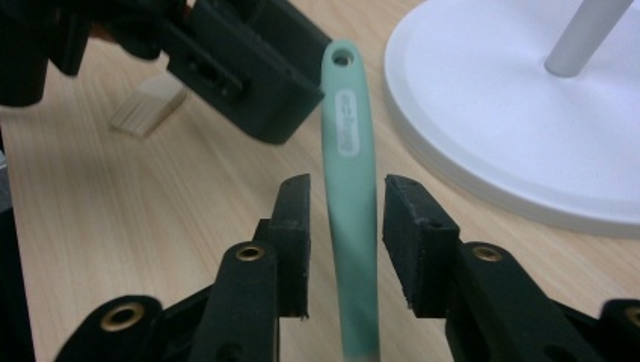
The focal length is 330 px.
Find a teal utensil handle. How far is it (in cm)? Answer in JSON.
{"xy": [347, 187], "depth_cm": 8.8}
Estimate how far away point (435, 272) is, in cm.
7.1
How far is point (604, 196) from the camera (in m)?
0.14
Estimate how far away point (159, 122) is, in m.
0.21
